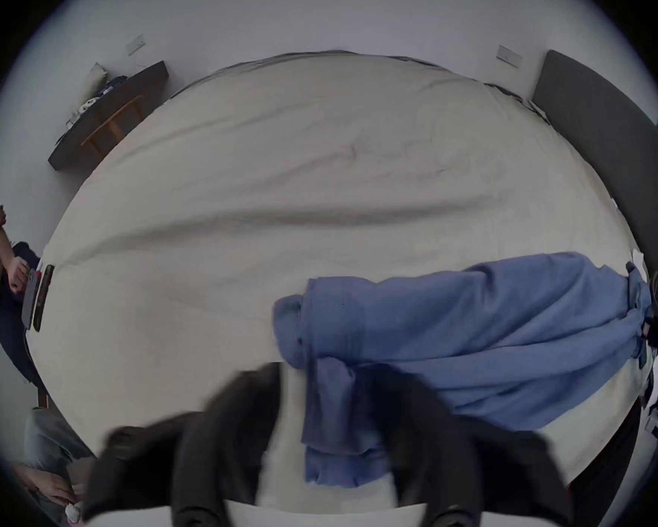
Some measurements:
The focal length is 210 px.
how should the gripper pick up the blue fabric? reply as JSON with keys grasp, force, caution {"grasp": "pinch a folded edge", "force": "light but firm", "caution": "avoid catching the sheet underneath"}
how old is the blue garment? Can't tell its age from the photo.
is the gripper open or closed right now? Open
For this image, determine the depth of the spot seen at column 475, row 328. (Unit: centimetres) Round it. about 12 cm
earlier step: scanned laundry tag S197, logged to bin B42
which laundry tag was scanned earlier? The scanned laundry tag was S197.
